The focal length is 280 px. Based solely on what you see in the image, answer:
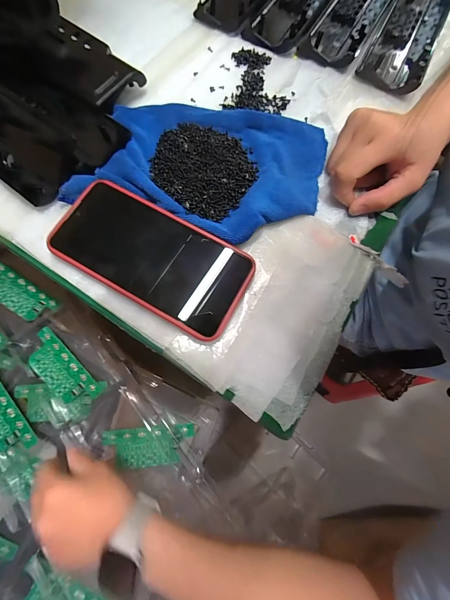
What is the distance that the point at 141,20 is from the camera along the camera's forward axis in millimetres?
312

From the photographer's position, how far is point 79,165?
0.764 ft

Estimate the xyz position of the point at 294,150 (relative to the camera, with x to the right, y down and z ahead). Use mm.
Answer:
(70, -153, 274)

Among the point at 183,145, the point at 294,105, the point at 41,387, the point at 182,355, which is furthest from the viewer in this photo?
the point at 41,387

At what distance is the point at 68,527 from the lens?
0.871 feet

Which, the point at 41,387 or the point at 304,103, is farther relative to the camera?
the point at 41,387

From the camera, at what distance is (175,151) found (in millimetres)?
249

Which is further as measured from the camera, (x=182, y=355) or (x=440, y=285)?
(x=440, y=285)

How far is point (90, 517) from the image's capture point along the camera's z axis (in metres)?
0.27

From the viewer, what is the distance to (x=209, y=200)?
0.24 m

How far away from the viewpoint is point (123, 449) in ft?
1.41

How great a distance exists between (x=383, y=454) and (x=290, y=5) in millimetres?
1123

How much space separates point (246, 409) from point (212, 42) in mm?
410

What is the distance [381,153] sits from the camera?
0.739 ft

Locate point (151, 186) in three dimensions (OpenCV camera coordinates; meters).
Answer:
(-0.067, -0.104, 0.240)

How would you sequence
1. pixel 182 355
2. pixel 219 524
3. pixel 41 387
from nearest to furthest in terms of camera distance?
pixel 182 355 → pixel 41 387 → pixel 219 524

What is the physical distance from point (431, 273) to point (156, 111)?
1.024 ft

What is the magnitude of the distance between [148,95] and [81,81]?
2.76 inches

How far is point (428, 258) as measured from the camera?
0.896ft

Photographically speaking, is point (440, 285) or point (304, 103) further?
point (304, 103)

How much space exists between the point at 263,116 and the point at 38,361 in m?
0.46

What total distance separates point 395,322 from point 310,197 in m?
0.25

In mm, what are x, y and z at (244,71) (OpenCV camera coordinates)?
(22, -268, 304)
